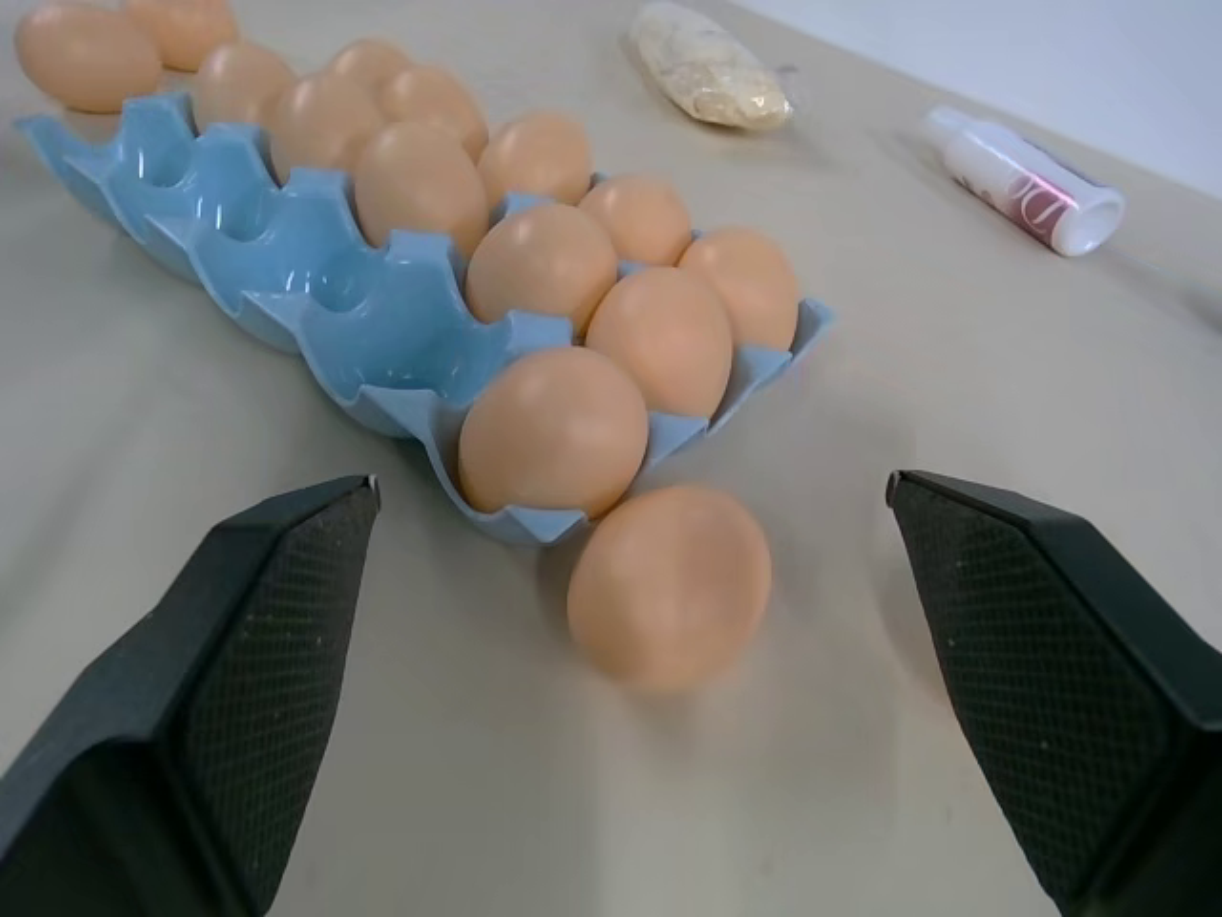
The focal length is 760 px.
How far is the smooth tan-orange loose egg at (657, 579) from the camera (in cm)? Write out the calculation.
True size ≈ 3.8 cm
Edge pixels: (586, 544), (755, 628)
Size in pixels = √((755 - 586)² + (628 - 544)²) = 189 px
Depth = focal length × true size / size in pixels = 760 × 3.8 / 189 = 15.3 cm
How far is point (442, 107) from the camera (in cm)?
27.6
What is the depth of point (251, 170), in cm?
24.4
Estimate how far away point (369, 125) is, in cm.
25.8
